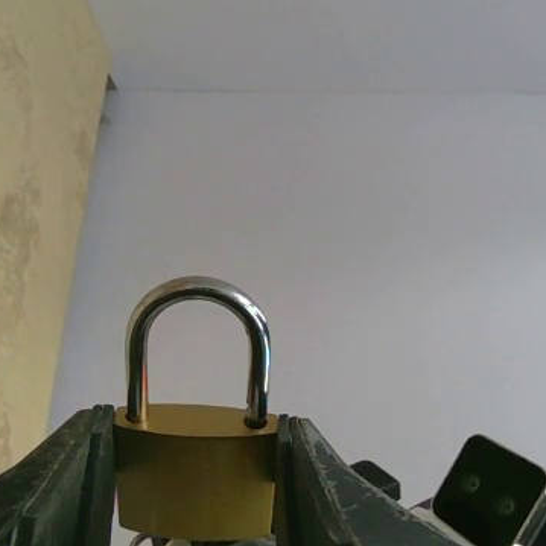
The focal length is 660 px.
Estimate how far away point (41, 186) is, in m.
0.652
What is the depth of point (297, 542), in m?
0.103
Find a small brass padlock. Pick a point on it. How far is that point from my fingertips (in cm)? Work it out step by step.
Where the fingertips would meet: at (196, 429), depth ≈ 14.8 cm
Small brass padlock: at (192, 449), depth ≈ 13.4 cm
Forward = object depth - fingertip depth = 13.4 - 14.8 = -1.4 cm
Right of the fingertips ≈ 0.0 cm
Down from the fingertips ≈ 0.2 cm
Total distance = √(forward² + right² + down²) = √((-1.4)² + 0.0² + 0.2²) = 1.4 cm
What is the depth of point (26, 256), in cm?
62.6
